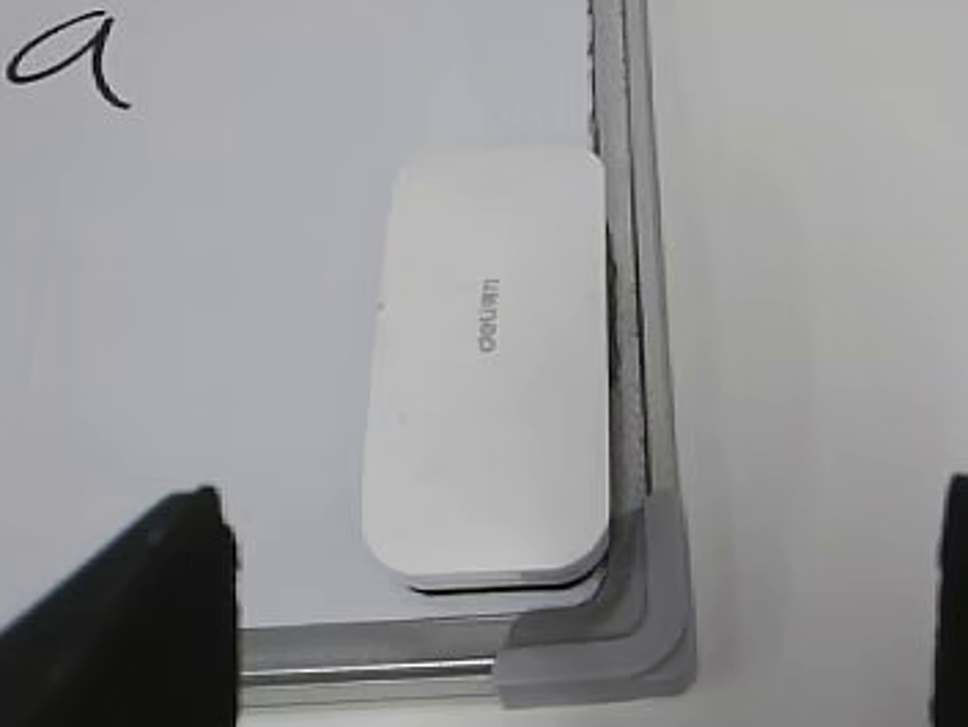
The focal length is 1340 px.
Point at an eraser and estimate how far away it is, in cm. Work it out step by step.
Location: (492, 366)
Endpoints: (371, 370), (607, 370)
Span in pixels = 607 - 371 = 236 px
Actual span: about 6.1 cm
Distance from the camera = focal length * actual span / span in pixels = 1340 * 6.1 / 236 = 34.6 cm
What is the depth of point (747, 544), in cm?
34.5
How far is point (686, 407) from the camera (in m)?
0.369
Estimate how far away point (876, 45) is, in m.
0.445
